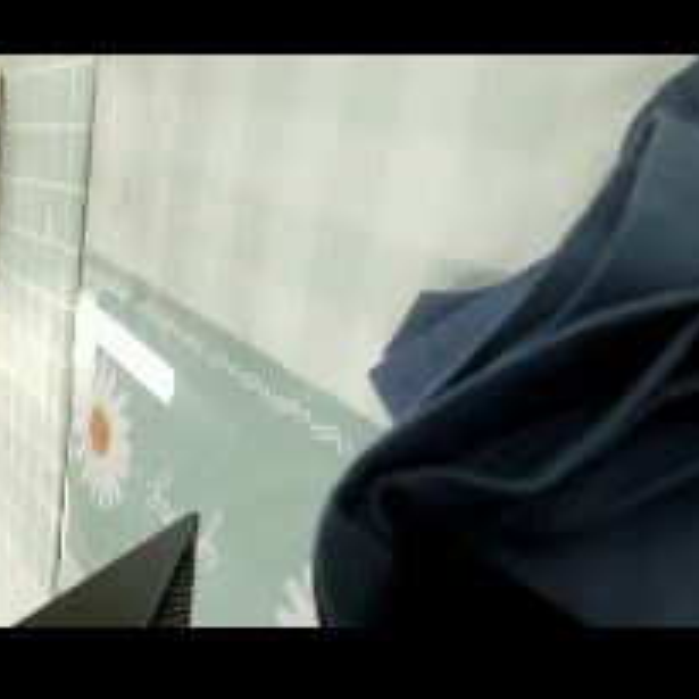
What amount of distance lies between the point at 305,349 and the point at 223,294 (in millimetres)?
86

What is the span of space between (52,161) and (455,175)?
19.16 inches

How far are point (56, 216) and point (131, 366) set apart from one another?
0.199 meters

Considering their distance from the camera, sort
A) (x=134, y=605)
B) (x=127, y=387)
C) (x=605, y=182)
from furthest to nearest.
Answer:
(x=127, y=387), (x=605, y=182), (x=134, y=605)

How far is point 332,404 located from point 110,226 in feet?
0.967

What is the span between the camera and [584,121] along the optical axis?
0.257 metres

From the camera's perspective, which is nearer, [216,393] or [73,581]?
[216,393]

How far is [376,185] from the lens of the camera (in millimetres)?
336

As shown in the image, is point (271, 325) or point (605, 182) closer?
point (605, 182)

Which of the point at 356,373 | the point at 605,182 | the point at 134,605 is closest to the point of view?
the point at 134,605

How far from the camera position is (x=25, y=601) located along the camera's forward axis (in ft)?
2.754

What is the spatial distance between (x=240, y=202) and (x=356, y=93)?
107 mm

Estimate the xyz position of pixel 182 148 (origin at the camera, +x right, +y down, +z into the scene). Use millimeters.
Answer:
(-102, -123, 477)

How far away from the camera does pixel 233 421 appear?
1.460 ft

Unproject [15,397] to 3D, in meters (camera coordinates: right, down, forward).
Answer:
(-0.362, 0.051, 0.821)

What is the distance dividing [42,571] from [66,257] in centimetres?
33.7

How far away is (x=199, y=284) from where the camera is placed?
46.9 centimetres

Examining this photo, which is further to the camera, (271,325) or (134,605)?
(271,325)

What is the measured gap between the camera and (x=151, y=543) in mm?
166

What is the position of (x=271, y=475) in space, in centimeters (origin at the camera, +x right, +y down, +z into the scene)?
(-4.2, 6.8, 41.4)

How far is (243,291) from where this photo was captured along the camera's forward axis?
428mm

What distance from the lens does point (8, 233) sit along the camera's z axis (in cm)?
80.0

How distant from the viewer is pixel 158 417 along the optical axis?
52.8cm
